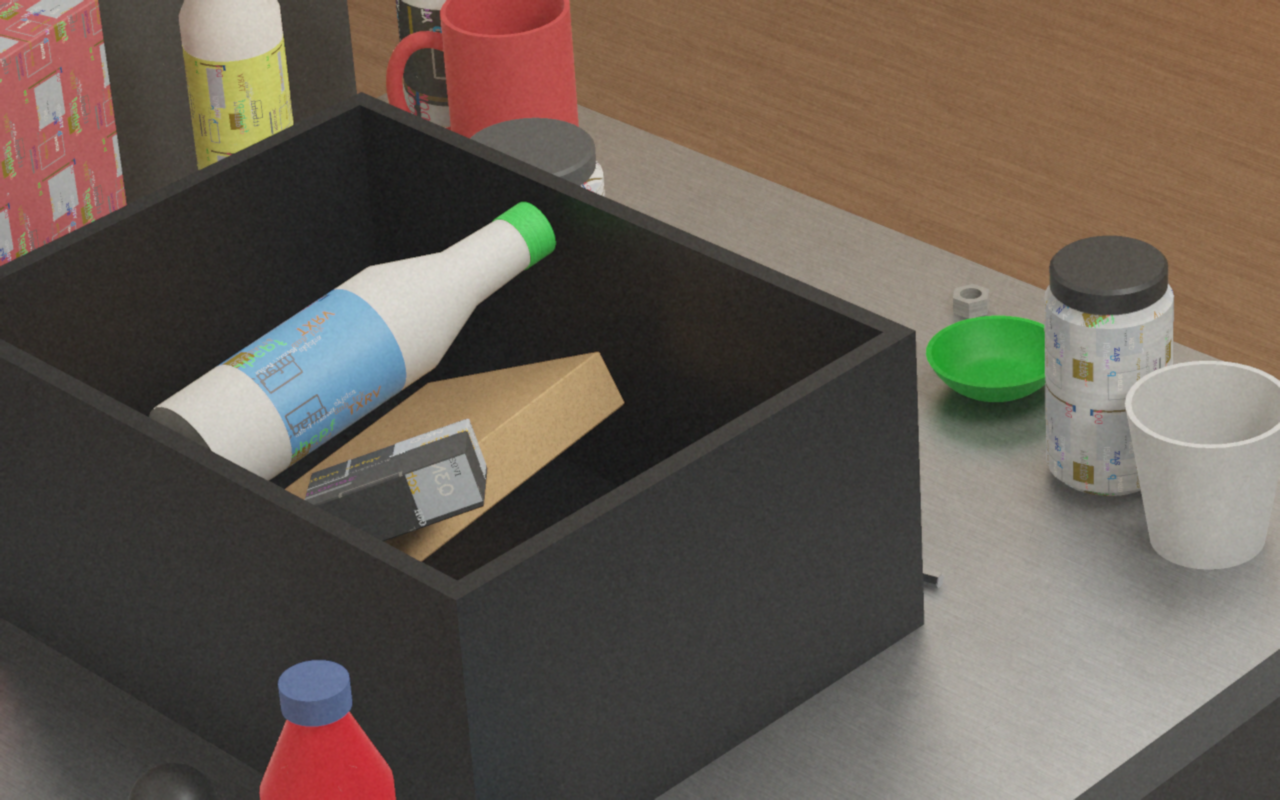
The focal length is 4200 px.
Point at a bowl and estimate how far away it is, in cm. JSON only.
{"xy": [990, 357], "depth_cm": 230.3}
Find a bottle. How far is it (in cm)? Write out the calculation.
Position in the image: (350, 349)
Edge pixels: (330, 292), (397, 392)
Size in pixels = √((397 − 330)² + (392 − 292)²) = 120 px
Real size ≈ 5.9 cm
Depth = focal length × real size ÷ size in pixels = 4200 × 5.9 ÷ 120 = 206.5 cm
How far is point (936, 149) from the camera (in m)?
4.301
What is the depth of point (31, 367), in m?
2.027
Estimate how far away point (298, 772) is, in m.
1.772
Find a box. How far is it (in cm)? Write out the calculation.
Position in the image: (405, 483)
Edge pixels: (330, 513), (483, 459)
Size in pixels = √((483 − 330)² + (513 − 459)²) = 162 px
Real size ≈ 8.0 cm
Depth = focal length × real size ÷ size in pixels = 4200 × 8.0 ÷ 162 = 207.4 cm
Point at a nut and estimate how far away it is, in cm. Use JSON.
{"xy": [971, 301], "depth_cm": 234.5}
